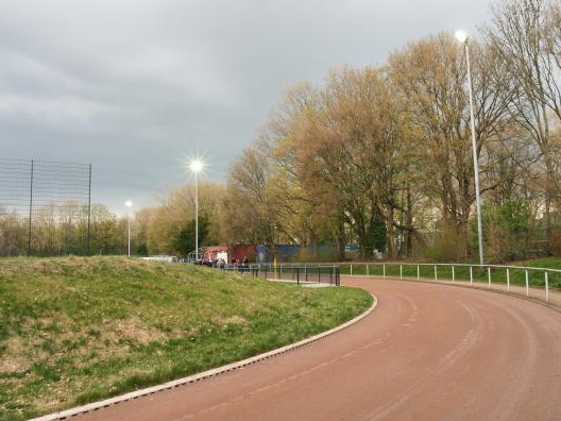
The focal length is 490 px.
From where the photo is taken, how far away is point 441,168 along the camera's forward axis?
33.2 m

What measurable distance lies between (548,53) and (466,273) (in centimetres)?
1325

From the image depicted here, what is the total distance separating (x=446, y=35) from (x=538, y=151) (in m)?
10.2

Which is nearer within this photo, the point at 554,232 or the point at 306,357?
the point at 306,357

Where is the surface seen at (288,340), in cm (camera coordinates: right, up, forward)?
(17, -273, 1022)

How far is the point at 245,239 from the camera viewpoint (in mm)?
55515

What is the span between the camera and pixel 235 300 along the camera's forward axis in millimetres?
14171

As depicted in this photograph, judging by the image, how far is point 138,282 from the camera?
1312 cm

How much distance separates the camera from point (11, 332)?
8.38m

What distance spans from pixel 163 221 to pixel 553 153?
5630cm

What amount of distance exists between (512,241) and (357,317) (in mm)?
17245

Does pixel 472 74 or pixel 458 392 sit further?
pixel 472 74

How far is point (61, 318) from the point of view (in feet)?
31.0

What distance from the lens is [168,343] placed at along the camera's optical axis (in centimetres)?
962

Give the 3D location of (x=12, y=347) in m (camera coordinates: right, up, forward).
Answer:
(-4.43, -2.25, 7.99)

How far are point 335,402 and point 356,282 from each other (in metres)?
23.3

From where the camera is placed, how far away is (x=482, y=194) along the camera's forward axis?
116 ft

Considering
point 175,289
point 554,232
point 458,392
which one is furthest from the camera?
point 554,232

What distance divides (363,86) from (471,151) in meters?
10.1

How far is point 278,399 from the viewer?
613 cm

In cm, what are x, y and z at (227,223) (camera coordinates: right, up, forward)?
(-586, -148, 5404)

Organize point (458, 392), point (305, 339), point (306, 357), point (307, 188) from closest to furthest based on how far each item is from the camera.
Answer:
point (458, 392), point (306, 357), point (305, 339), point (307, 188)

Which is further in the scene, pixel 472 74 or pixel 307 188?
pixel 307 188
